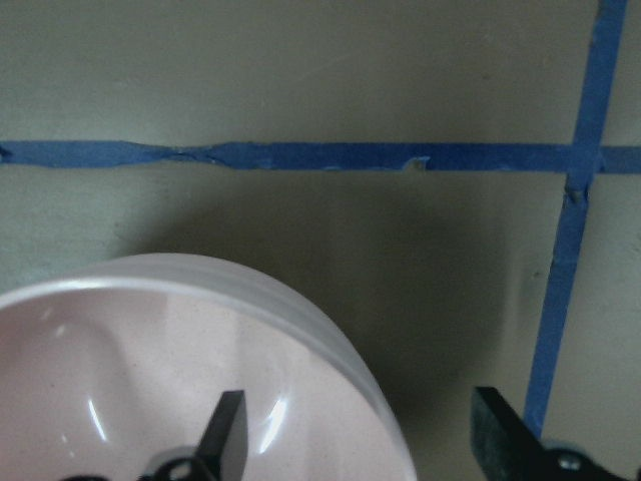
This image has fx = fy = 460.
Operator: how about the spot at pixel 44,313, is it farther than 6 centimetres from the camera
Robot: Yep.
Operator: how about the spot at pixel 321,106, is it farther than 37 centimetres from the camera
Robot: Nope.
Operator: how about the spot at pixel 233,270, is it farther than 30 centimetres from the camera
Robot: Nope.
